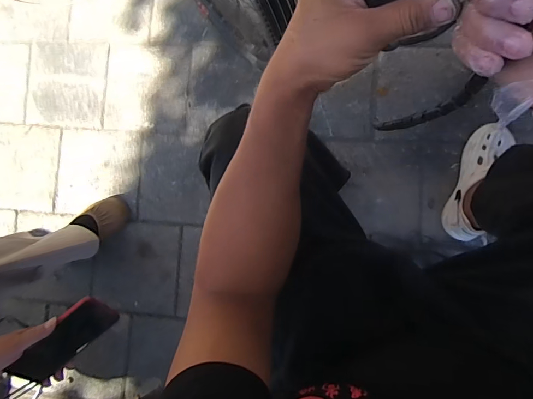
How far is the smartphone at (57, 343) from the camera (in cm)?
55.6
